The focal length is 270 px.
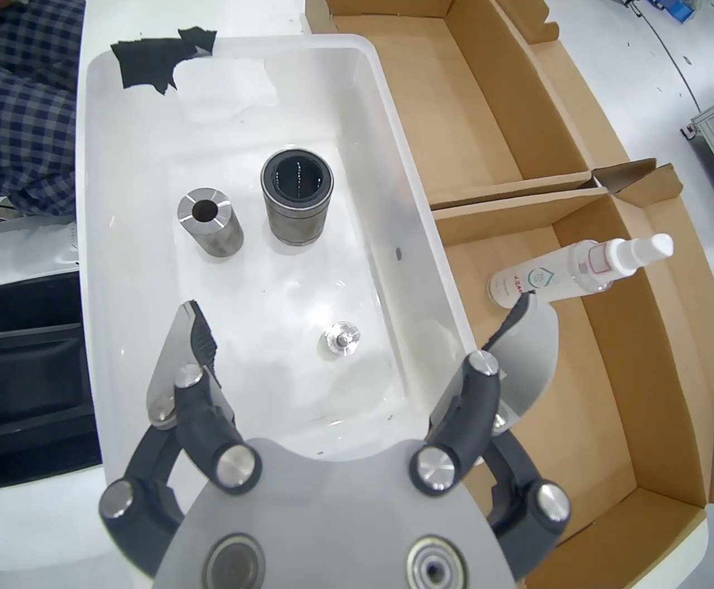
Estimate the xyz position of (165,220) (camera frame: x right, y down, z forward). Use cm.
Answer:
(-15.9, -5.7, 23.2)

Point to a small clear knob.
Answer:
(342, 338)

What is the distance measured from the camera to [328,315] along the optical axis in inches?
9.36

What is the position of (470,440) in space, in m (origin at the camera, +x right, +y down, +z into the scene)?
(0.032, 0.040, 0.065)

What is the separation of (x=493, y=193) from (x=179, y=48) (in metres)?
0.246

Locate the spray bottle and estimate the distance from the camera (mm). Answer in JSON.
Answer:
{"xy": [574, 267], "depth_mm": 178}

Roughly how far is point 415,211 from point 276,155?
0.108 metres

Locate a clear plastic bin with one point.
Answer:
(413, 184)

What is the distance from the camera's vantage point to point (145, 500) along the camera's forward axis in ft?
0.204

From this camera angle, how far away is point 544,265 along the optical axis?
20.2 centimetres

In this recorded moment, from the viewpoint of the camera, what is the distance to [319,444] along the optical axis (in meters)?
0.214

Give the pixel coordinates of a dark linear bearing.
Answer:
[298, 194]

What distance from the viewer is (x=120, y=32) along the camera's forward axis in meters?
0.271

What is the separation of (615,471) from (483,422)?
34.6 centimetres

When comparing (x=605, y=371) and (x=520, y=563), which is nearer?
(x=520, y=563)

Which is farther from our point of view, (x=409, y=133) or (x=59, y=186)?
(x=59, y=186)

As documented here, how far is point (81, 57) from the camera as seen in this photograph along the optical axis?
0.841 ft

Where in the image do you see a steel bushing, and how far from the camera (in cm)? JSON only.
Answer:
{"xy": [210, 223], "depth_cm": 19.0}

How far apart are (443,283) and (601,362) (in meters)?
0.264

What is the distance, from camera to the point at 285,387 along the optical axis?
21.9cm

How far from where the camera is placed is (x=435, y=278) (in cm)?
16.5

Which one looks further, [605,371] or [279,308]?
[605,371]
